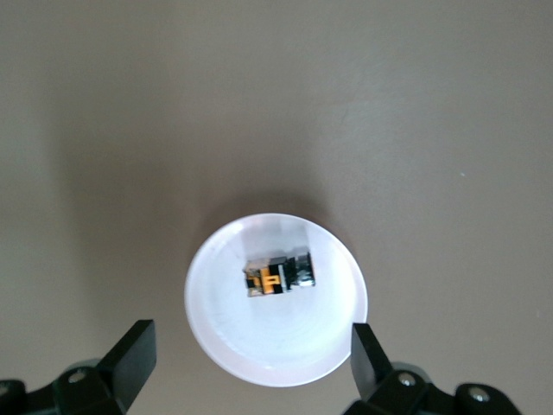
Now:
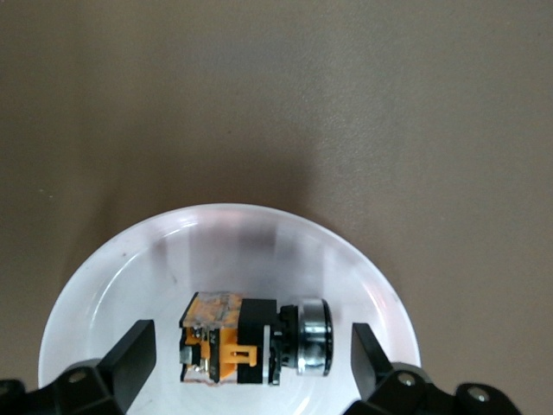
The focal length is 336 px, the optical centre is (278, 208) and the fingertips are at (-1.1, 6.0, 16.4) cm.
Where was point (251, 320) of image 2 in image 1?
[274, 264]
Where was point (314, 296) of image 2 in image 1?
[303, 251]
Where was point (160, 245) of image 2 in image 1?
[227, 241]
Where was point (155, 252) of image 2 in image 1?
[226, 245]
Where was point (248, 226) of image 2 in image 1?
[267, 224]
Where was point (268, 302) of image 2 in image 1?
[282, 257]
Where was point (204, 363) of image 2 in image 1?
[256, 287]
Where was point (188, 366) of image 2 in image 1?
[250, 289]
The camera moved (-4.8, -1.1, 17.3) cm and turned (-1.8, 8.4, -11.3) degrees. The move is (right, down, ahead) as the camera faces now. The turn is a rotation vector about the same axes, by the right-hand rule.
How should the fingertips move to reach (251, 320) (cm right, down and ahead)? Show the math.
Match in image 1: (274, 264)
Lens distortion: small
Corrected for the turn = (274, 264) rotated by (1.8, -8.4, 11.3) degrees = (215, 247)
Disparity in y = 247 − 320 = -73 px
Pixels from centre = 247 − 208 = 39 px
Depth = (focal length × move down − pixels from centre × move ahead) / disparity = (336 × (-1.1) − 39 × 17.3) / (-73) = (-369.6 − 674.7) / (-73) = -1044.3 / (-73) = 14.3 cm
Right of the camera = (x − centre x) × depth / focal length = (251 − 278) × 14.3 / 336 = -1.1 cm
Down from the camera = (y − centre y) × depth / focal length = (320 − 208) × 14.3 / 336 = 4.8 cm
From the fingertips = (right, down, depth) − fingertips = (-1.1, 4.8, 14.3) − (-1.1, 6.0, 16.4) = (0.0, -1.2, -2.1) cm
Is that point where the fingertips would close? maybe
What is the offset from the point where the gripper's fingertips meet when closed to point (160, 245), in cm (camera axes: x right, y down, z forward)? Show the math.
Match in image 1: (227, 241)
Lens distortion: small
Corrected for the turn = (227, 241) rotated by (1.8, -8.4, 11.3) degrees = (171, 215)
Disparity in y = 215 − 245 = -30 px
Pixels from centre = 215 − 208 = 7 px
Depth = (focal length × move down − pixels from centre × move ahead) / disparity = (336 × (-1.1) − 7 × 17.3) / (-30) = (-369.6 − 121.1) / (-30) = -490.7 / (-30) = 16.4 cm
Right of the camera = (x − centre x) × depth / focal length = (160 − 278) × 16.4 / 336 = -5.8 cm
Down from the camera = (y − centre y) × depth / focal length = (245 − 208) × 16.4 / 336 = 1.8 cm
From the fingertips = (right, down, depth) − fingertips = (-5.8, 1.8, 16.4) − (-1.1, 6.0, 16.4) = (-4.7, -4.2, 0.0) cm
Is that point where the fingertips would close? no
